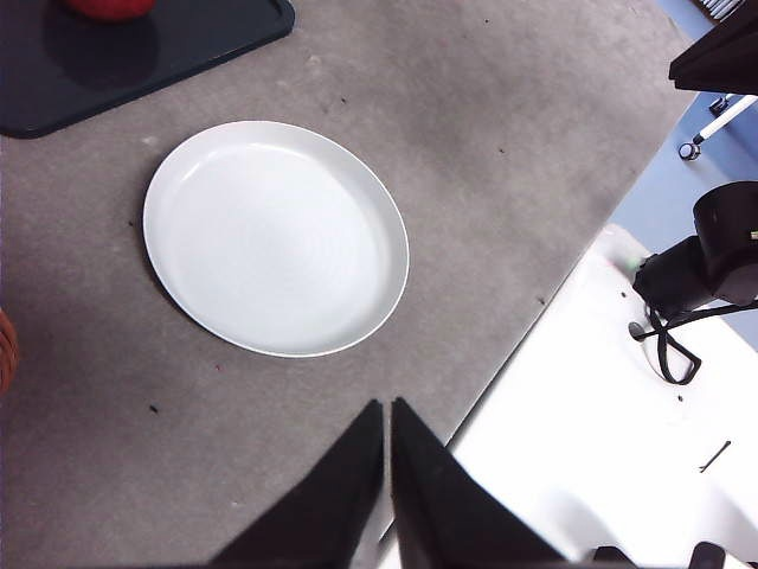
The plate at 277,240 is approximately 7.4 in in width.
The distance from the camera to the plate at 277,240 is 15.3 in.
